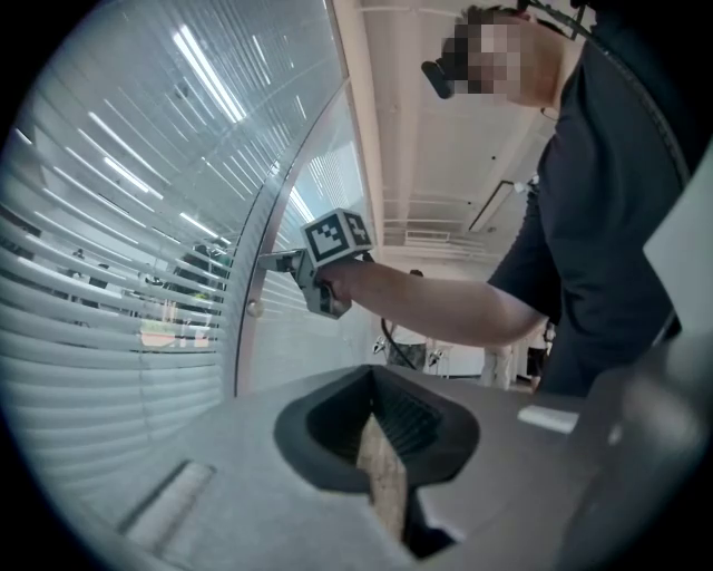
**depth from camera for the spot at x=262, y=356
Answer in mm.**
Roughly 318 millimetres.

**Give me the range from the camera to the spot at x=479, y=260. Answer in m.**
Roughly 3.399 metres.

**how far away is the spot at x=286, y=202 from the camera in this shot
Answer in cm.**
Roughly 36.4 centimetres.

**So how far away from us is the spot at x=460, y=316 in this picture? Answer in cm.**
Roughly 20.8 centimetres.

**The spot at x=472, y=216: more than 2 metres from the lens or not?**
Yes.

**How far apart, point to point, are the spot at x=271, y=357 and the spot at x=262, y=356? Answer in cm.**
Roughly 3.4 centimetres.

